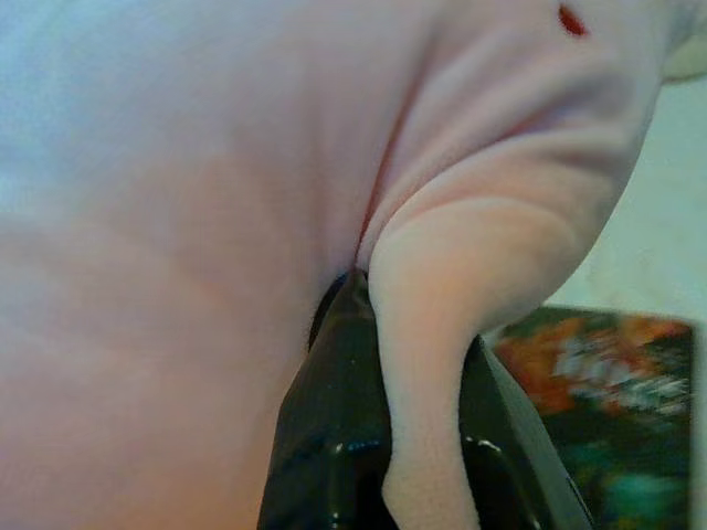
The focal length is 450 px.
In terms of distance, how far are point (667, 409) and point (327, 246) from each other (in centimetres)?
32.5

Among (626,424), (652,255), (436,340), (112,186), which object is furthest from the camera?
(652,255)

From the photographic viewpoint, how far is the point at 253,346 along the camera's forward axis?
0.10 m

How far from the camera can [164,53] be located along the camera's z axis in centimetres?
8.6

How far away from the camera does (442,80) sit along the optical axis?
0.09 m

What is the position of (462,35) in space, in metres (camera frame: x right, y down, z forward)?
(0.023, -0.047, 0.092)

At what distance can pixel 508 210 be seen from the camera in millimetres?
86

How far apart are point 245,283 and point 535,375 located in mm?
316

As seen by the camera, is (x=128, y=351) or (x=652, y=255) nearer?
(x=128, y=351)

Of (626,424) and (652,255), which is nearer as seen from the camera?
(626,424)

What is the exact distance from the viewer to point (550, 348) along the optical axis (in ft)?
1.20

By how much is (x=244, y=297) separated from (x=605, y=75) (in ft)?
0.30

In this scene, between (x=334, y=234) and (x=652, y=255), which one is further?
(x=652, y=255)

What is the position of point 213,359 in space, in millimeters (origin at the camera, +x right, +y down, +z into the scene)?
(-29, 21, 93)

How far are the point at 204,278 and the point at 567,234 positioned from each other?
75mm

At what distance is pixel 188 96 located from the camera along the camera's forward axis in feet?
0.28

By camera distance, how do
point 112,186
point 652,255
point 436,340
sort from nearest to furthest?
point 436,340, point 112,186, point 652,255

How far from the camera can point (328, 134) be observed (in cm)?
9.3

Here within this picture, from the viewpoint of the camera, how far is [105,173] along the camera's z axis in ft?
0.29

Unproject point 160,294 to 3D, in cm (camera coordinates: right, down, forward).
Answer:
(-3.9, 0.7, 9.0)

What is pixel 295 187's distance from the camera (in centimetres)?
9.4

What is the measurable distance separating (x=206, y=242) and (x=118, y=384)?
0.03 metres
